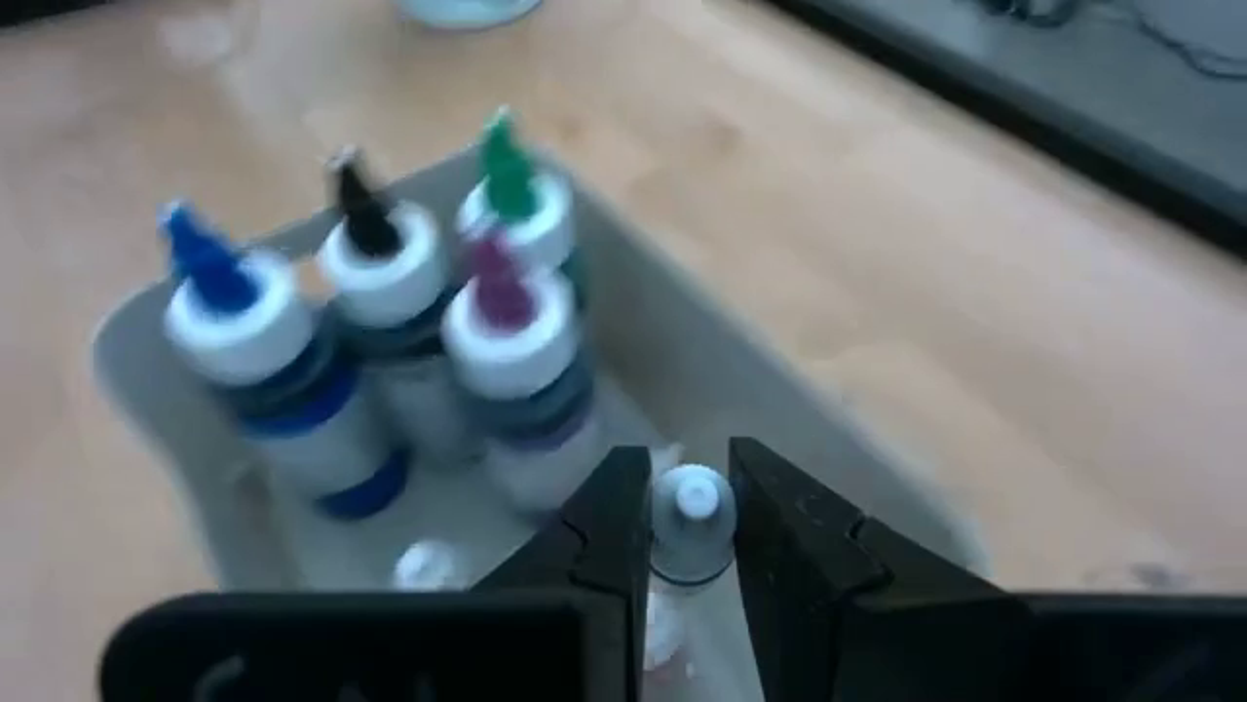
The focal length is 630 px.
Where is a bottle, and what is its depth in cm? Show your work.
Location: (244, 332)
Opposite edges: (221, 399), (319, 325)
Size in pixels = √((319 - 221)² + (399 - 325)²) = 123 px
True size ≈ 2.9 cm
Depth = focal length × true size / size in pixels = 630 × 2.9 / 123 = 14.9 cm
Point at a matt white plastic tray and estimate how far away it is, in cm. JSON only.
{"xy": [698, 387], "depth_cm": 19.5}
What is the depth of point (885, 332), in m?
0.260
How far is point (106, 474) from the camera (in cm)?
22.8
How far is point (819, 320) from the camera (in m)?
0.264
